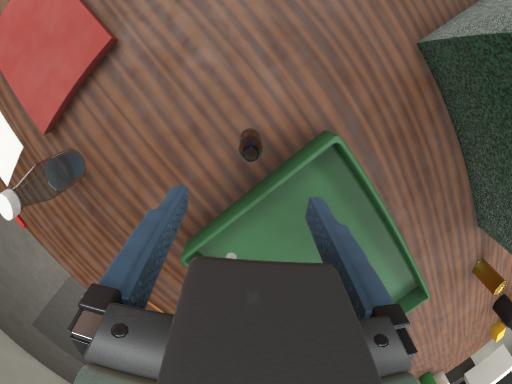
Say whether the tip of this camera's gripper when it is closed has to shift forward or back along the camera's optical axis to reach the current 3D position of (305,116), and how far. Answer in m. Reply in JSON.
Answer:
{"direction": "forward", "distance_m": 0.152}

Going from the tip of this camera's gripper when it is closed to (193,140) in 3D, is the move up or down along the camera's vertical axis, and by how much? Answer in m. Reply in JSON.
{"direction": "up", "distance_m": 0.077}

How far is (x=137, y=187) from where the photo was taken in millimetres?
353

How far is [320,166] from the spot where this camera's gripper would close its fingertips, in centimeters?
20.4

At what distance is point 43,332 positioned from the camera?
174.9 centimetres

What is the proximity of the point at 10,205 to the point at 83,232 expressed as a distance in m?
0.211

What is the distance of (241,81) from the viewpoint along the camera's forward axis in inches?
11.84

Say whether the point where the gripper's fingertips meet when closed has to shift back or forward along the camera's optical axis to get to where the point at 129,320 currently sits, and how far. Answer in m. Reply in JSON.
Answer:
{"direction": "back", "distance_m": 0.116}

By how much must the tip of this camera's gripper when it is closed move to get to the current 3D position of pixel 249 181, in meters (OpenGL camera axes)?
(-0.004, 0.022, -0.187)

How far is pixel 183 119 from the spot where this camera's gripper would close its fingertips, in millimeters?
203

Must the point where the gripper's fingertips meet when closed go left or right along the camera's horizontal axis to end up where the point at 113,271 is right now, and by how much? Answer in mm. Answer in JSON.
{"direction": "left", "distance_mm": 47}

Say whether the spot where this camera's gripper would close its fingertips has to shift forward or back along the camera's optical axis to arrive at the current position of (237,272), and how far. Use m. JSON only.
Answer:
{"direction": "back", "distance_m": 0.123}

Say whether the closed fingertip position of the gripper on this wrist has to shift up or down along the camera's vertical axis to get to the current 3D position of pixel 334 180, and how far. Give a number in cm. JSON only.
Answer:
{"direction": "up", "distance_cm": 2.4}

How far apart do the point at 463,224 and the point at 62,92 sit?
30.00 inches

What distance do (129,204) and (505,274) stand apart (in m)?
1.057

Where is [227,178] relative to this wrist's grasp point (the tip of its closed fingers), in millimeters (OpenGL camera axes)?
(-35, 26, -184)

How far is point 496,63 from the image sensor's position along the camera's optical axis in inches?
6.23

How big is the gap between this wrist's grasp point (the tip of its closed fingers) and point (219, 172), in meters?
0.189

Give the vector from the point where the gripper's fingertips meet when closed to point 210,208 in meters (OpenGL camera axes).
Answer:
(-0.062, -0.017, -0.202)

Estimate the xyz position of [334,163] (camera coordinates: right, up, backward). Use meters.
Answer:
(0.111, 0.040, -0.342)
